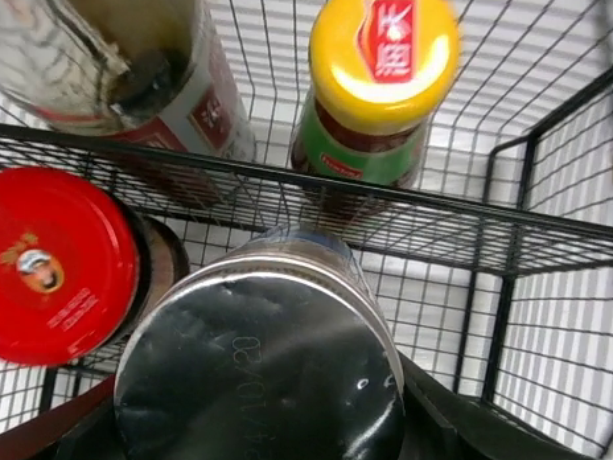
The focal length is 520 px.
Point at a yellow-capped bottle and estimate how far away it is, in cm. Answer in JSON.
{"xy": [385, 41], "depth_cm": 11.1}
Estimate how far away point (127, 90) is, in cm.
14.0
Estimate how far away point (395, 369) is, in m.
0.105
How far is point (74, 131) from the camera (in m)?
0.149
